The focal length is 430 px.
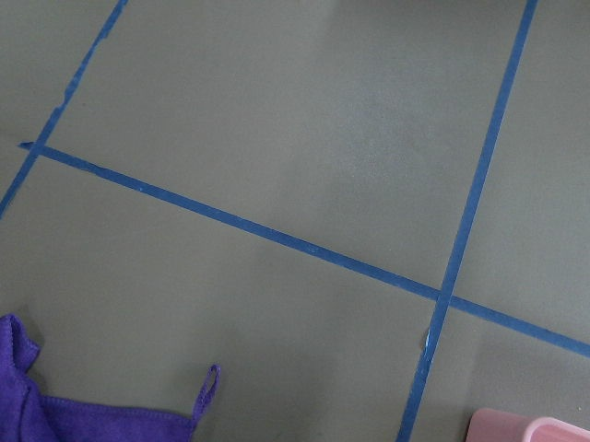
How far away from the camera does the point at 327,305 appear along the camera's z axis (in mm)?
367

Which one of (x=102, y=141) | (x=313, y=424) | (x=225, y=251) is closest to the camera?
(x=313, y=424)

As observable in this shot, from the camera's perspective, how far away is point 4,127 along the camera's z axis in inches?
16.27

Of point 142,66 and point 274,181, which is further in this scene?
point 142,66

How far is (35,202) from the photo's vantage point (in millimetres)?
394

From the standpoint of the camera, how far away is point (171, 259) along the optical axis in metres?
0.379

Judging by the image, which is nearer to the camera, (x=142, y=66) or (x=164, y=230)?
(x=164, y=230)

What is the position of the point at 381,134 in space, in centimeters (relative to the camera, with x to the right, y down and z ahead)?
(8.1, -8.1, 40.6)

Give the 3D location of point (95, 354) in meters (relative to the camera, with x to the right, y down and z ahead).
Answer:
(-0.169, 0.114, 0.359)

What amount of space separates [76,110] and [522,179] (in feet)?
1.408

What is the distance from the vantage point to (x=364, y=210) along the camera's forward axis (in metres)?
0.388

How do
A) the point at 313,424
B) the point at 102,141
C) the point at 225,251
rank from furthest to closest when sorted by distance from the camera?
1. the point at 102,141
2. the point at 225,251
3. the point at 313,424

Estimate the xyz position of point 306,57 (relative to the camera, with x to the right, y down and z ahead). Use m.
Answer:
(0.010, -0.163, 0.429)

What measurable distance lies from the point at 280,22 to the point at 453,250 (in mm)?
285

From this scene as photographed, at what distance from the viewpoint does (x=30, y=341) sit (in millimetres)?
351

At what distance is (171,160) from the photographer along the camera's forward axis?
0.402m

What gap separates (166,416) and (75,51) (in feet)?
1.195

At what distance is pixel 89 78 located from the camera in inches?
16.77

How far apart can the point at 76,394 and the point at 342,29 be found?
0.418m

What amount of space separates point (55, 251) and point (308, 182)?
0.236 metres

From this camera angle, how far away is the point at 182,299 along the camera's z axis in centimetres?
37.0

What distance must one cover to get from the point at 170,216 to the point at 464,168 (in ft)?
0.902

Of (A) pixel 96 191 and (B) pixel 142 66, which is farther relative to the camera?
(B) pixel 142 66
